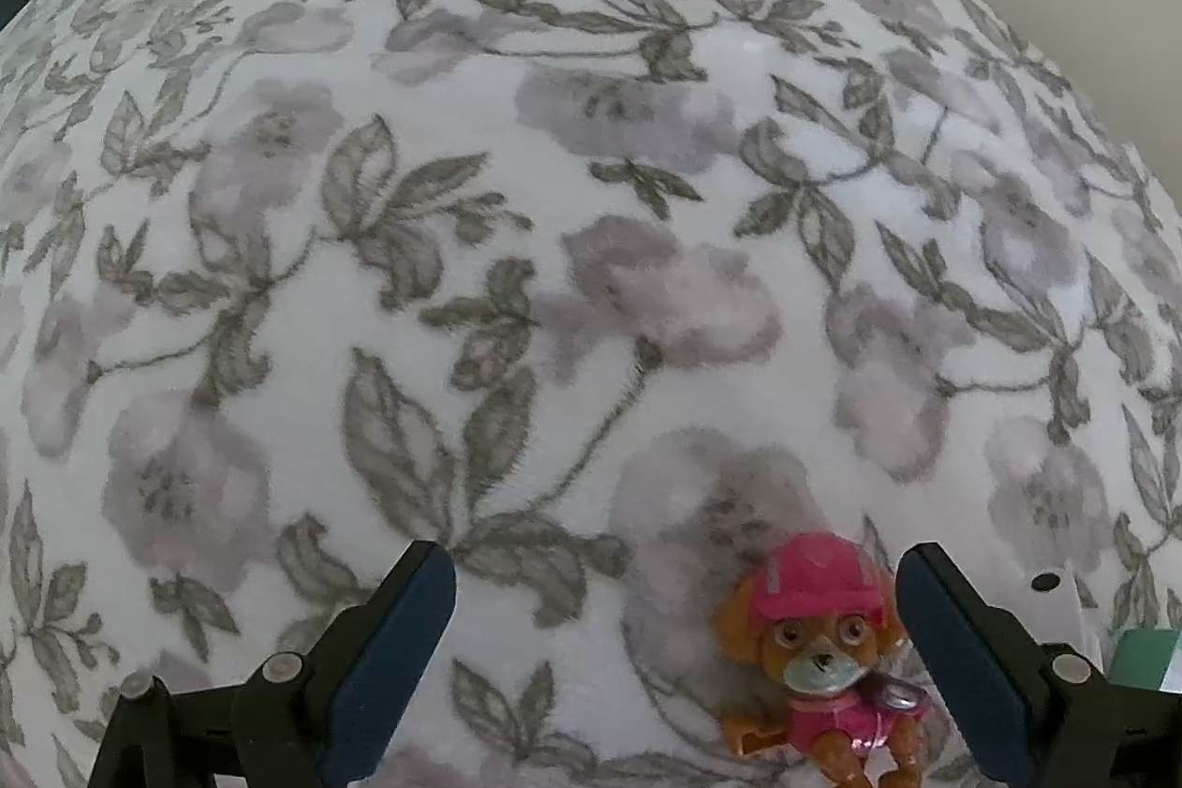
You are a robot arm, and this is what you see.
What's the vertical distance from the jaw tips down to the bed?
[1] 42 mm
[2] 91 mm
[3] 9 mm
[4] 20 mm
[4]
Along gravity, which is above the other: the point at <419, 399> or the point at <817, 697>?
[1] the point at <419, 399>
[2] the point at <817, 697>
[2]
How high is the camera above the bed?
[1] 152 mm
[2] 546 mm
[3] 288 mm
[1]
